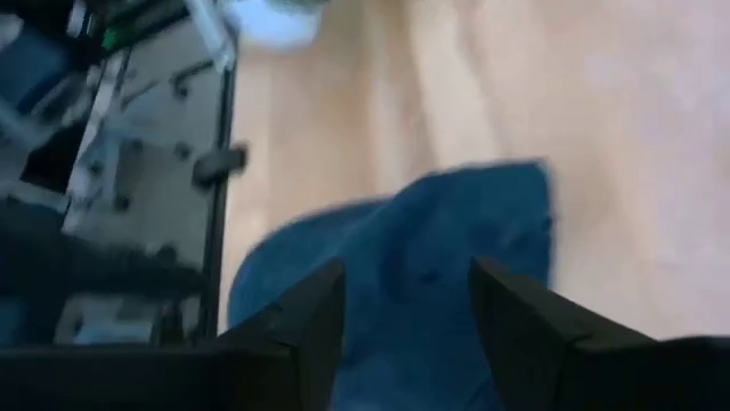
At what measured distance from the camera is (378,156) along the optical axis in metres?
0.275

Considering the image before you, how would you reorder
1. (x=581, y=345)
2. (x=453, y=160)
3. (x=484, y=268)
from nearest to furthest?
(x=581, y=345) < (x=484, y=268) < (x=453, y=160)

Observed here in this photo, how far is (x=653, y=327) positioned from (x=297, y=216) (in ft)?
0.741

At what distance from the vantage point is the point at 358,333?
177 millimetres

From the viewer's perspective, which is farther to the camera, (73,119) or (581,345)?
(73,119)

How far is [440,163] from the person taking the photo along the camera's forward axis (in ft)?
0.834

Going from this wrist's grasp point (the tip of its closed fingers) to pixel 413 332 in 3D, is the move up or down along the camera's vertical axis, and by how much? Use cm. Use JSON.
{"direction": "down", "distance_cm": 4.7}

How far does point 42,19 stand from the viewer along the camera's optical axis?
17.31 inches

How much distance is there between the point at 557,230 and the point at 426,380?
0.112m

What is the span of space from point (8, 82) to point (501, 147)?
1.791 m

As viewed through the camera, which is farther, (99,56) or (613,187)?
(99,56)

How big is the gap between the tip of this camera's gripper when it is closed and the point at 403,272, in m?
0.084

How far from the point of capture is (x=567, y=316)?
0.066 meters

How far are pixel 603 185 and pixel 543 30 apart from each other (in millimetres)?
126

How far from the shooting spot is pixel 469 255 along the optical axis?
188 mm

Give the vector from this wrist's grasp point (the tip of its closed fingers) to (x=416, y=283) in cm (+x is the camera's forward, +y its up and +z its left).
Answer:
(8.5, -2.1, -1.6)

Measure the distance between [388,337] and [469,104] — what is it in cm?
17.1

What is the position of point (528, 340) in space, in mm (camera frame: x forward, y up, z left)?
(71, -26, -31)

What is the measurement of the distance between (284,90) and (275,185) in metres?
0.099

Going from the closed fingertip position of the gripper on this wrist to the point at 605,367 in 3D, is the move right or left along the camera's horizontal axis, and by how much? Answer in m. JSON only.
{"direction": "right", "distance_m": 0.023}

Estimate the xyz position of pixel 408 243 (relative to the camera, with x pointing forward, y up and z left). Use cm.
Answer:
(18.8, -1.8, -2.2)

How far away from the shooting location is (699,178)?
19.4 centimetres

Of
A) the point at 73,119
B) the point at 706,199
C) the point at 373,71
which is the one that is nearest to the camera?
the point at 706,199

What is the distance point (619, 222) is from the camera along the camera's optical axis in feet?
0.658

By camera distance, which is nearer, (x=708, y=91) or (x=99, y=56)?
(x=708, y=91)

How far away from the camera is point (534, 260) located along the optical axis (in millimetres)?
193

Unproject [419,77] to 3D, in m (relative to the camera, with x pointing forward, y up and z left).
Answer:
(0.289, 0.102, -0.042)
